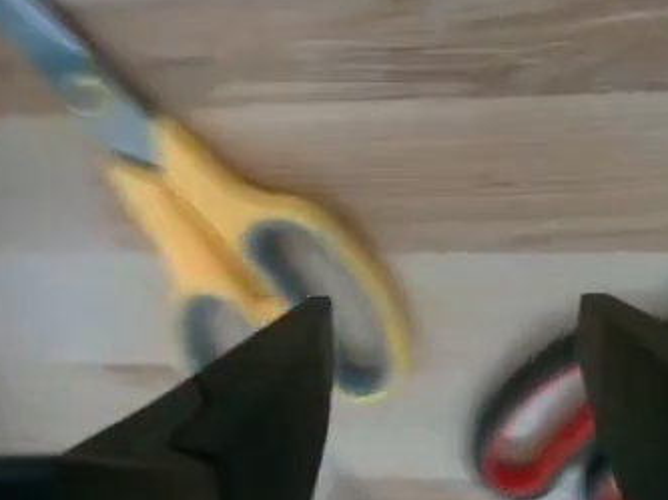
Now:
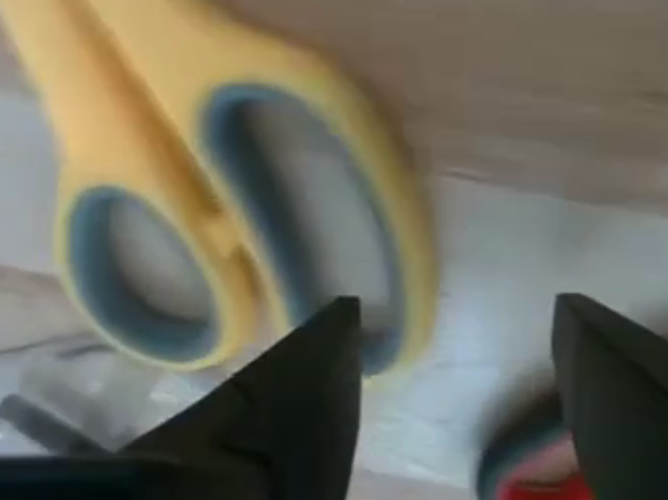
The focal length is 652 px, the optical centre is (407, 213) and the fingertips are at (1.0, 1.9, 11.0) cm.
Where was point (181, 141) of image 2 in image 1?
[239, 260]
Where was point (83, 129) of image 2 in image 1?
[183, 265]
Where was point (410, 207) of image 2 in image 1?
[375, 275]
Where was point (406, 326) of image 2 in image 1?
[391, 357]
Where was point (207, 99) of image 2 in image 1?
[250, 234]
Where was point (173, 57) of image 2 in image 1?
[229, 216]
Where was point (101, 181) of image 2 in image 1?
[196, 292]
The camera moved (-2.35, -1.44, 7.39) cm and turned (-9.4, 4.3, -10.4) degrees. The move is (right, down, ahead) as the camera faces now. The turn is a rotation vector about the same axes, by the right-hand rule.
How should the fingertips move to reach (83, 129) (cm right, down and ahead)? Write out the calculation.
Match in image 1: (183, 265)
Lens distortion: small
Corrected for the turn = (183, 265) rotated by (9.4, -4.3, 10.4) degrees = (129, 111)
Disparity in x = 129 - 83 = 46 px
Pixels from centre = 129 - 407 = -278 px
Depth = (focal length * move right - pixels from centre * move ahead) / disparity = (652 * (-2.35) - (-278) * 7.39) / 46 = (-1532.2 - (-2054.42)) / 46 = 522.22 / 46 = 11.4 cm
Right of the camera = (x - centre x) * depth / focal length = (83 - 407) * 11.4 / 652 = -5.7 cm
Down from the camera = (y - centre y) * depth / focal length = (129 - 213) * 11.4 / 652 = -1.5 cm
Offset = (right, down, depth) - fingertips = (-5.7, -1.5, 11.4) - (1.0, 1.9, 11.0) = (-6.7, -3.4, 0.4) cm
Would closing now pinch that exact spot? no
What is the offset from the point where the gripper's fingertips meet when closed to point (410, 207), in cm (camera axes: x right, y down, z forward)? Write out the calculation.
Match in image 1: (375, 275)
Lens distortion: small
Corrected for the turn = (375, 275) rotated by (9.4, -4.3, 10.4) degrees = (325, 157)
Disparity in x = 325 - 410 = -85 px
Pixels from centre = 325 - 407 = -82 px
Depth = (focal length * move right - pixels from centre * move ahead) / disparity = (652 * (-2.35) - (-82) * 7.39) / (-85) = (-1532.2 - (-605.98)) / (-85) = -926.22 / (-85) = 10.9 cm
Right of the camera = (x - centre x) * depth / focal length = (410 - 407) * 10.9 / 652 = 0.1 cm
Down from the camera = (y - centre y) * depth / focal length = (207 - 213) * 10.9 / 652 = -0.1 cm
Offset = (right, down, depth) - fingertips = (0.1, -0.1, 10.9) - (1.0, 1.9, 11.0) = (-0.9, -2.0, -0.1) cm
Would closing now pinch that exact spot? no
